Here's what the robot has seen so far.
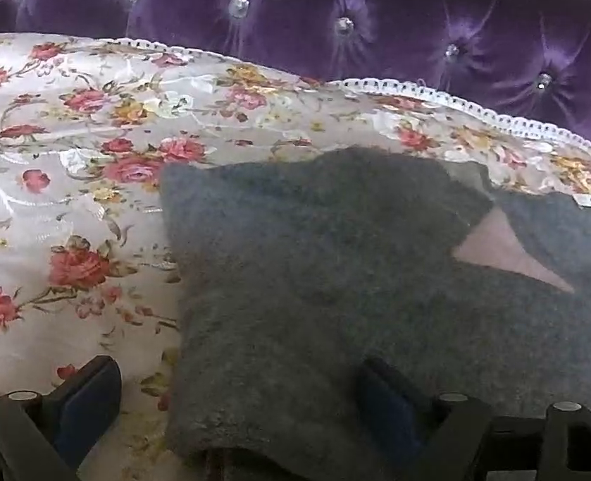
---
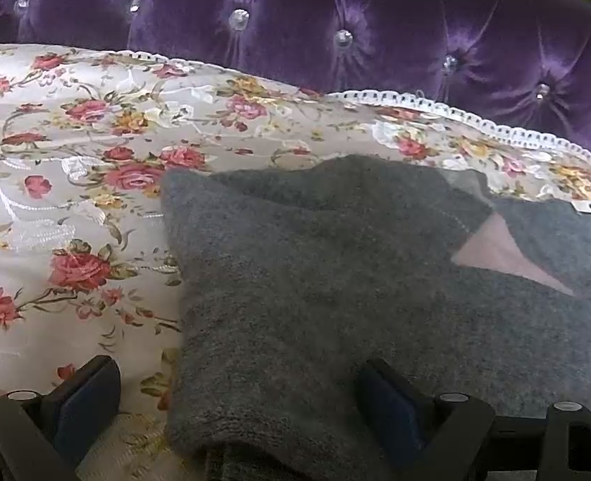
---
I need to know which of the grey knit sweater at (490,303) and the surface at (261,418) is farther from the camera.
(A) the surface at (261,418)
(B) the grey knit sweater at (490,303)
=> (B)
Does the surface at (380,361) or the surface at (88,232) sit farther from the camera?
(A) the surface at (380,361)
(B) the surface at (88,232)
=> (B)
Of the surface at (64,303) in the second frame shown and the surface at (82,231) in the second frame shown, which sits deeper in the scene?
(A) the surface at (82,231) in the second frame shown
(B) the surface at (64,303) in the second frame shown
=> (A)
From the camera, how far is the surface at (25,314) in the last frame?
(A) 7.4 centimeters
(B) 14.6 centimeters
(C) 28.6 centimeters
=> (B)
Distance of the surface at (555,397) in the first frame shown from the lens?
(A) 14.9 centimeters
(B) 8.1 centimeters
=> (A)
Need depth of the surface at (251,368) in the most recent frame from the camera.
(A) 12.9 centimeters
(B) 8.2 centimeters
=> (A)
